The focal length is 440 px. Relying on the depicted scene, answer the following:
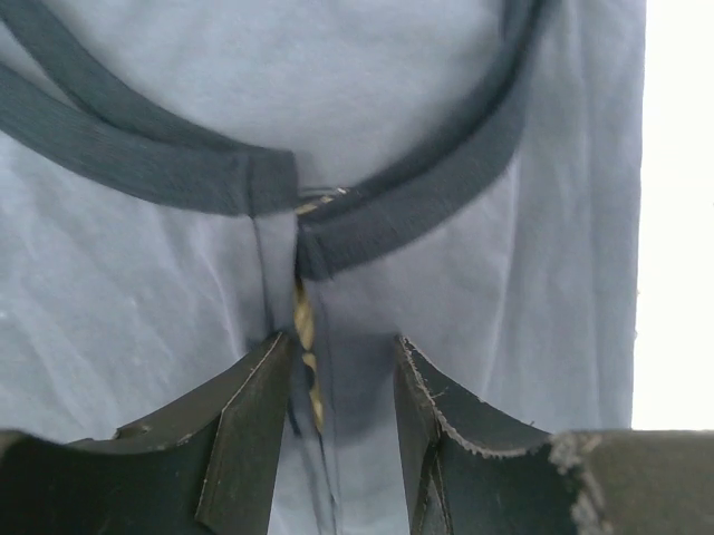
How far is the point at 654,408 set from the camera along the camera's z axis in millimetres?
179

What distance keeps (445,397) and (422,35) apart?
11.3cm

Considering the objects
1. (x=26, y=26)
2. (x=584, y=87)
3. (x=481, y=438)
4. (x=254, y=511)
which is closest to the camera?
(x=481, y=438)

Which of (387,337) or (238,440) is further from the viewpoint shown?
(387,337)

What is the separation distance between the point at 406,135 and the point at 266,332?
3.12 inches

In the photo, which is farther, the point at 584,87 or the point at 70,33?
the point at 584,87

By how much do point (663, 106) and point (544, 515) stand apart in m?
0.171

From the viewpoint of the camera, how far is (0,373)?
141 millimetres

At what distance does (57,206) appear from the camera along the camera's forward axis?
13.3 centimetres

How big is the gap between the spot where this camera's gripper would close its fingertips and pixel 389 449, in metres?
0.048

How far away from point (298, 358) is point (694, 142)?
164mm

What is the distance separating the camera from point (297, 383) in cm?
14.8

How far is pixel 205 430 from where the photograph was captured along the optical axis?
0.232 ft

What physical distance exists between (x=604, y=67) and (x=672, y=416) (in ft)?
0.471

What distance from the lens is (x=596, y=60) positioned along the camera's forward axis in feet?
0.478

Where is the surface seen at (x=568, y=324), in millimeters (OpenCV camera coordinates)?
(76, 20, 162)

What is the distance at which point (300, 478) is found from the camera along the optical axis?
156 millimetres

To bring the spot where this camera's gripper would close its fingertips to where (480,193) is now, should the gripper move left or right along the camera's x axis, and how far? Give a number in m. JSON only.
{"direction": "right", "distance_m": 0.047}

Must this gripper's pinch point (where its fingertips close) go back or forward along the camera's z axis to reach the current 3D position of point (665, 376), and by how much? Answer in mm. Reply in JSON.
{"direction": "forward", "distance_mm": 29}

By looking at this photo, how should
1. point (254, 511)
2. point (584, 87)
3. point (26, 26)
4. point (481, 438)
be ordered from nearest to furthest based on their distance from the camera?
point (481, 438) → point (254, 511) → point (26, 26) → point (584, 87)

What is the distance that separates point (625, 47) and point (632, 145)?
3.3 centimetres

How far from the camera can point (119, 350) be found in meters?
0.142

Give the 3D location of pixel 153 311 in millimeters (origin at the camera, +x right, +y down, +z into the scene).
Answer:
(-68, 13, 140)

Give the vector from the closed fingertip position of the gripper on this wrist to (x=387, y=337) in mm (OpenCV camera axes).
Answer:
(16, -1, 4)

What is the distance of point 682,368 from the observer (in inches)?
6.98

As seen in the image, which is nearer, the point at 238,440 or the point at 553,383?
the point at 238,440

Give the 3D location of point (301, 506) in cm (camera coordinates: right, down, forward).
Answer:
(-2.3, 8.7, 15.9)
